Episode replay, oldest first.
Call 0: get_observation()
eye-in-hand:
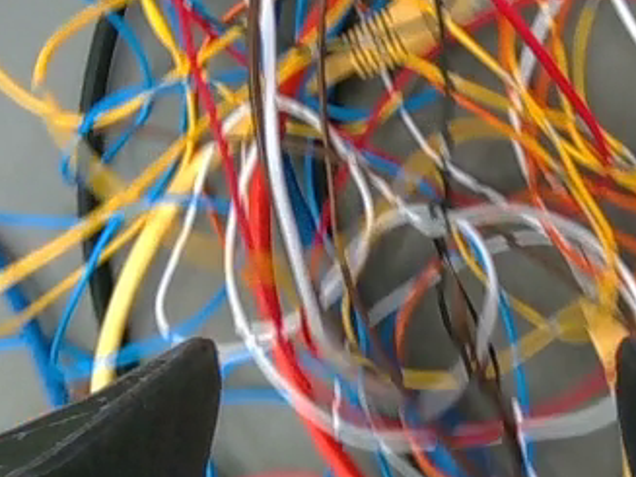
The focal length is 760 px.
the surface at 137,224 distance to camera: 24 cm.
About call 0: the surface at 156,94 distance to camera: 24 cm.
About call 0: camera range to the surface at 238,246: 22 cm.
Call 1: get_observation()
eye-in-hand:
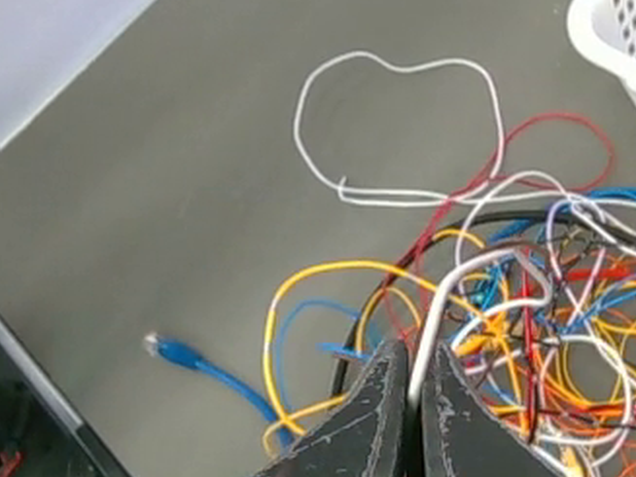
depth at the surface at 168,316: 58 cm.
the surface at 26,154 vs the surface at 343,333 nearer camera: The surface at 343,333.
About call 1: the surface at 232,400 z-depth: 53 cm.
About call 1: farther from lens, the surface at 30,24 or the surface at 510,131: The surface at 30,24.
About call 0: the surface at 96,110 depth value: 24 cm.
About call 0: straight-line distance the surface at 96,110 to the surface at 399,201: 10 cm.
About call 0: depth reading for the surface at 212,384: 15 cm.
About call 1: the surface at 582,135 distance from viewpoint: 52 cm.
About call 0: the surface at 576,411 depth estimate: 20 cm.
